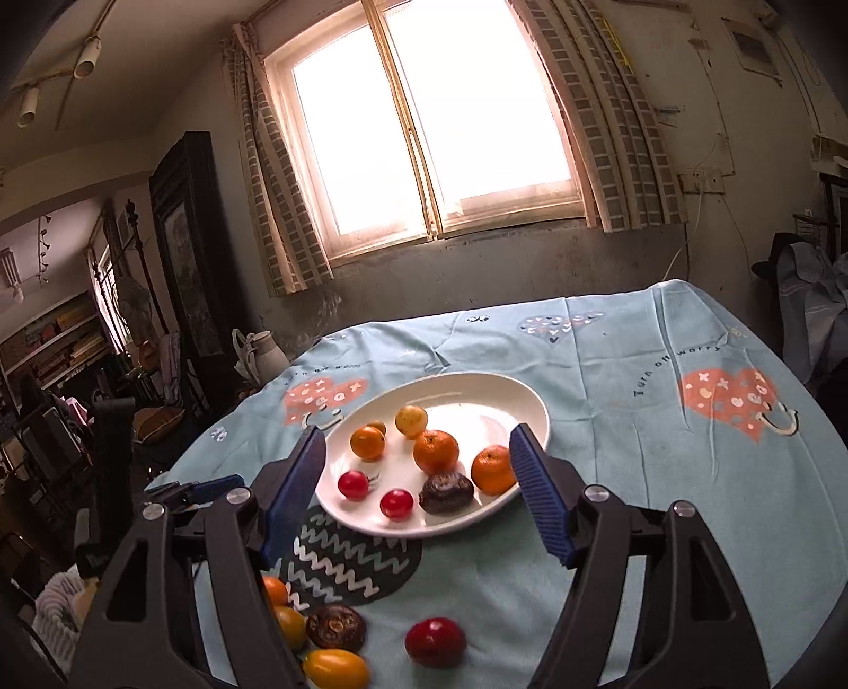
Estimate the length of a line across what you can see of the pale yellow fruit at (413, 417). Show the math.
Real size ≈ 3.9 cm
Endpoints: (400, 431), (423, 408)
Size in pixels = √((423 - 400)² + (431 - 408)²) = 33 px
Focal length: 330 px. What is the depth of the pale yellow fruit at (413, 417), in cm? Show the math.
Depth = focal length · real size / size in pixels = 330 · 3.9 / 33 = 39.0 cm
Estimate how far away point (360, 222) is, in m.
1.31
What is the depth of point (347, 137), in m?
1.15
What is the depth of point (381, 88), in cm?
98.1
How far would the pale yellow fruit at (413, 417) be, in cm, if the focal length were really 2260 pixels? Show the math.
Depth = focal length · real size / size in pixels = 2260 · 3.9 / 33 = 267.1 cm
